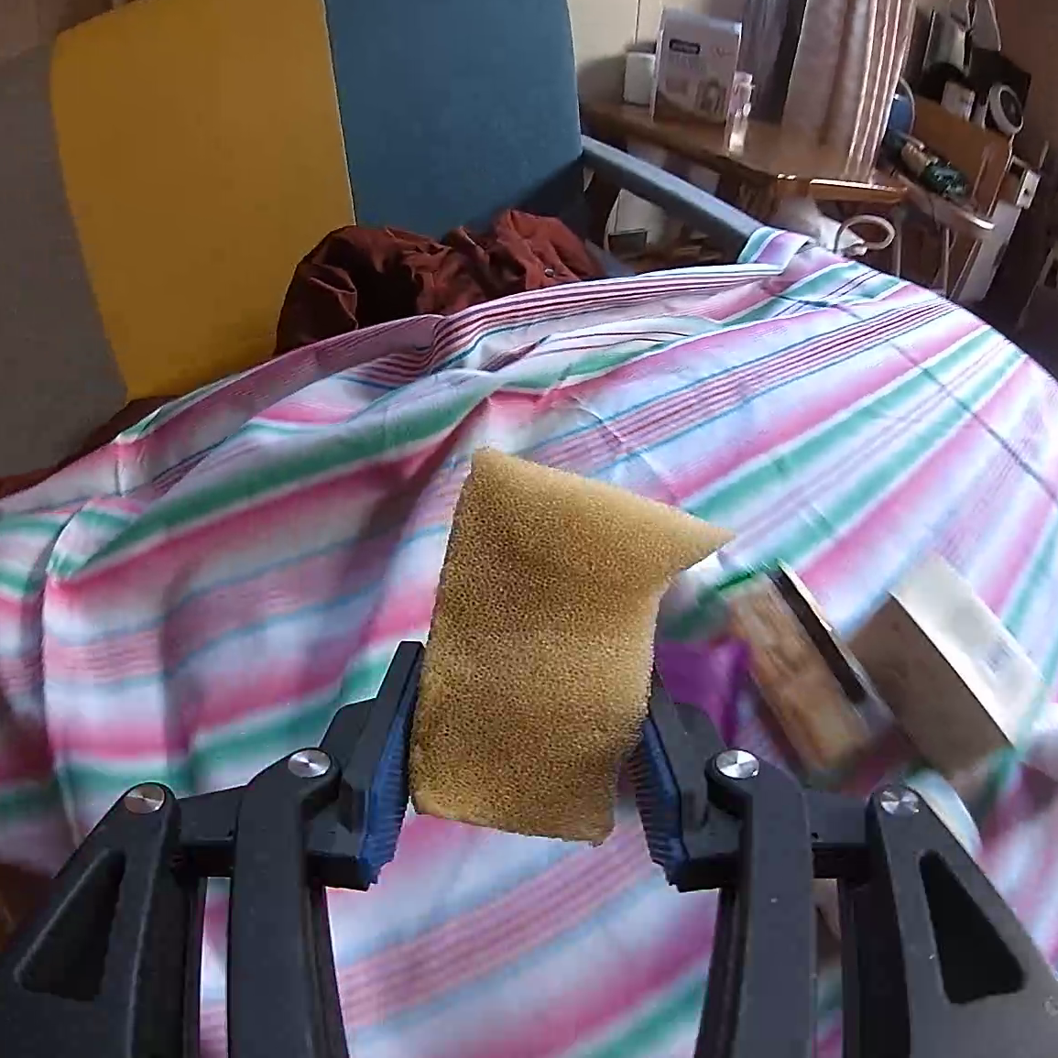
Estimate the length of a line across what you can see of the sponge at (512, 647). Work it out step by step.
Physical span ≈ 4.0 cm
Endpoints: (431, 623), (648, 689)
Span in pixels = sqrt((648 - 431)^2 + (689 - 623)^2) = 227 px
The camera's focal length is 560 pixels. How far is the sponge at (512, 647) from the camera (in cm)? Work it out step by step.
Depth = focal length * physical span / span in pixels = 560 * 4.0 / 227 = 9.9 cm
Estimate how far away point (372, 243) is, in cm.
47.5
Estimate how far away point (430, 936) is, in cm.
15.6
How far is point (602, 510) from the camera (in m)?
0.105
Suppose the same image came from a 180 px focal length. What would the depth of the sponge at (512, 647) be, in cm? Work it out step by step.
Depth = focal length * physical span / span in pixels = 180 * 4.0 / 227 = 3.2 cm
